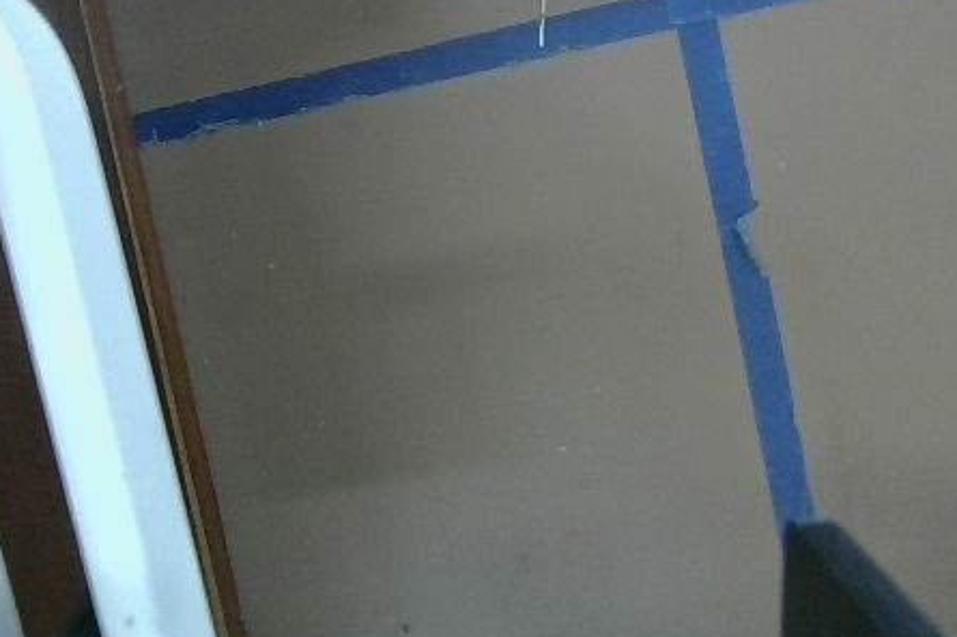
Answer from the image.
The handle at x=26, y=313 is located 0.09 meters from the end effector's fingertips.
